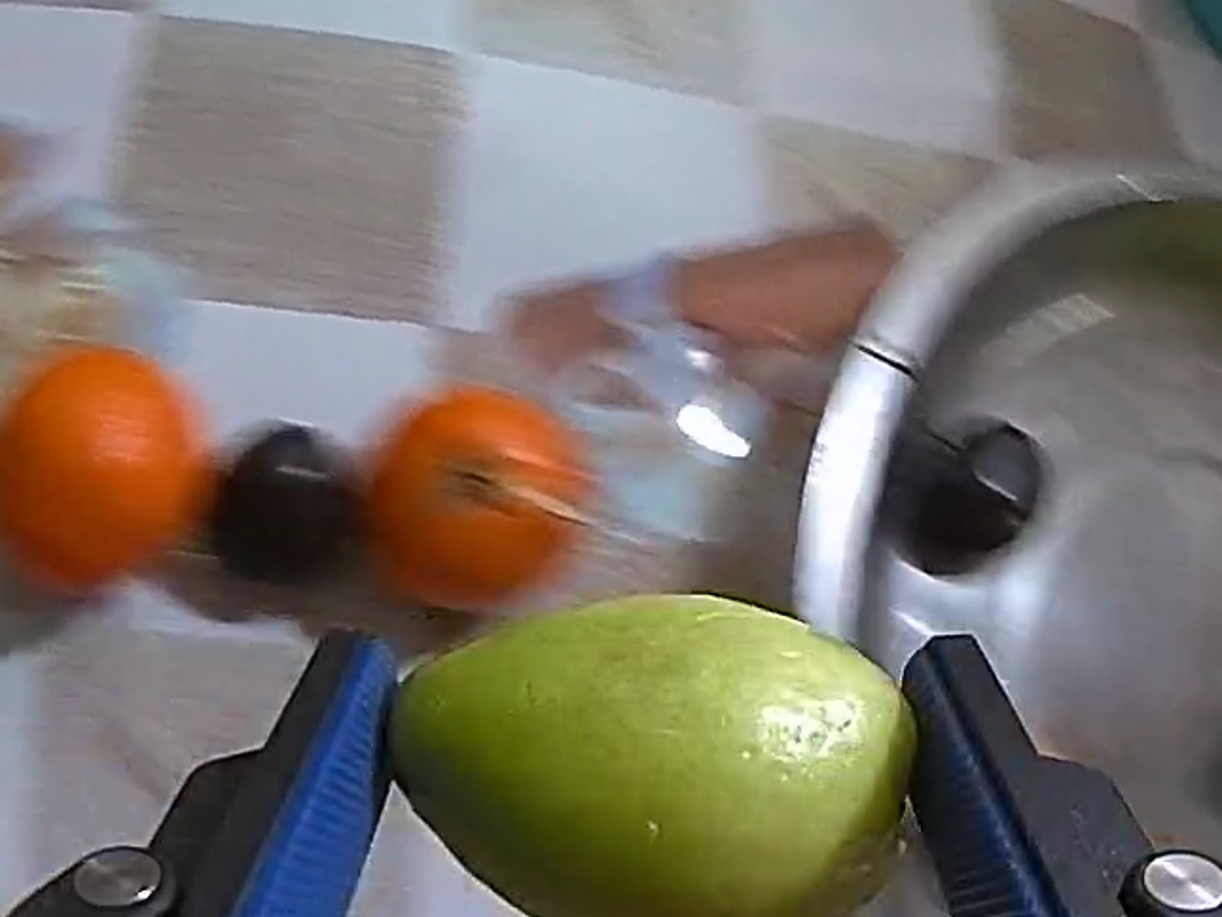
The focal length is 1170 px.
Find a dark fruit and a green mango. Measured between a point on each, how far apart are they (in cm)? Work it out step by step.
Dark fruit: at (281, 506), depth ≈ 18.0 cm
Green mango: at (656, 772), depth ≈ 10.1 cm
Offset across the image ≈ 6.0 cm
Depth offset = 18.0 − 10.1 = 7.9 cm
Straight-line distance = √(offset across the image² + depth offset²) = √(6.0² + 7.9²) = 9.9 cm
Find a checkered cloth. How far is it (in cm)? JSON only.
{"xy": [315, 133], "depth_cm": 22.7}
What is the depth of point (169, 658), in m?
0.184
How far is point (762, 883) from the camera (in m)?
0.100
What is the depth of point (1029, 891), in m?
0.076
